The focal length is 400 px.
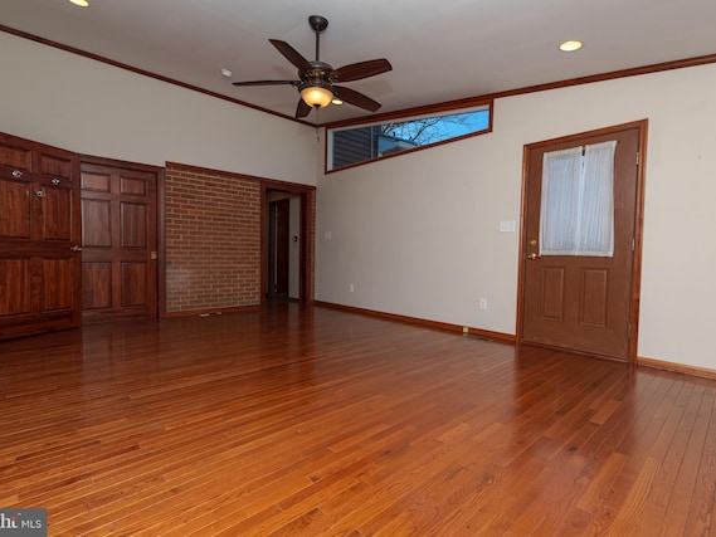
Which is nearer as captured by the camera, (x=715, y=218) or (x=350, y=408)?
(x=350, y=408)

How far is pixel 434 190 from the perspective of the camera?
5.23 metres

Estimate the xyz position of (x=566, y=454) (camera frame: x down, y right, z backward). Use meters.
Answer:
(0.92, 1.03, -1.94)

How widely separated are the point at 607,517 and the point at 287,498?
1.22m

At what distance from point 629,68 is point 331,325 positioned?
4.17m

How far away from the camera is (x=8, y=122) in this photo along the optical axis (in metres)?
4.09

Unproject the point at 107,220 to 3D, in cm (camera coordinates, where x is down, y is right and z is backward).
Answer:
(-59, -309, -494)

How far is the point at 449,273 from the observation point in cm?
509

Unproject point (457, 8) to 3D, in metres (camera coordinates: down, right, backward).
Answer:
(-2.04, 0.78, -3.11)

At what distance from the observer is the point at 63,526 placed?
1.38 meters

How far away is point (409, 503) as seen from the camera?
155 cm

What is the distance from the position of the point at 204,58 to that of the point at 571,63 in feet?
12.4

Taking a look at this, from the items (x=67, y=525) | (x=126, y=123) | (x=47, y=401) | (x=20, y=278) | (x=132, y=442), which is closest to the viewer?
(x=67, y=525)

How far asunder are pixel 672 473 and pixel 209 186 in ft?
18.7

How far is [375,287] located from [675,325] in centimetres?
363

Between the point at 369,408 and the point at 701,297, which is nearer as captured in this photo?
the point at 369,408

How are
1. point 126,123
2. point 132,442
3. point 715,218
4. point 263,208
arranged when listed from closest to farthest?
1. point 132,442
2. point 715,218
3. point 126,123
4. point 263,208

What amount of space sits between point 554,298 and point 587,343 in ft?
1.77

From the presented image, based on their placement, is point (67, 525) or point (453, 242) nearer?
point (67, 525)

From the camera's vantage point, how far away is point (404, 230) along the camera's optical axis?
563cm

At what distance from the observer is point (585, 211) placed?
393 cm

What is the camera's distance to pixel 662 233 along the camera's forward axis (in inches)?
138

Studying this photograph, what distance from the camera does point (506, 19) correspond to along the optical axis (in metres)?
3.19
